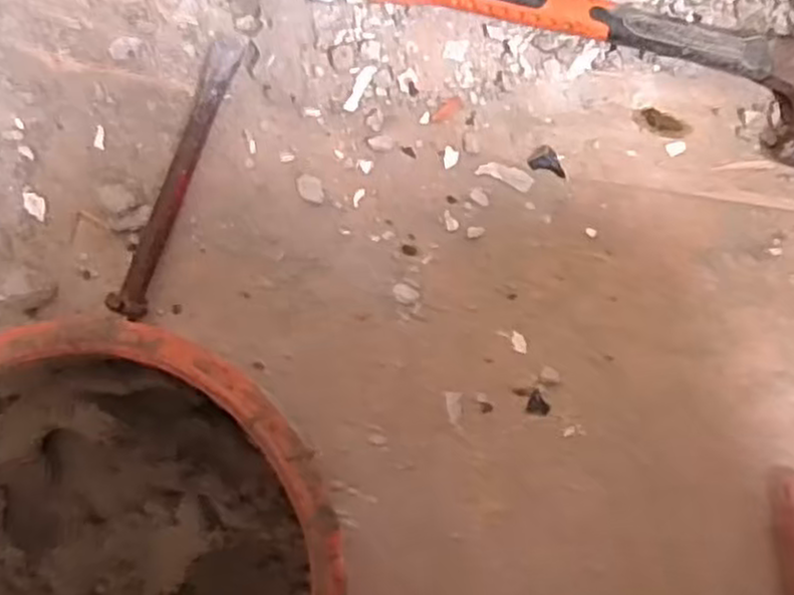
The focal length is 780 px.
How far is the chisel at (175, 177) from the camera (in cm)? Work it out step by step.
Opposite edges: (235, 38), (121, 316)
Real size ≈ 20.9 cm
Apparent size = √((235 - 121)² + (316 - 38)²) = 300 px
Depth = focal length · real size / apparent size = 780 · 20.9 / 300 = 54.3 cm
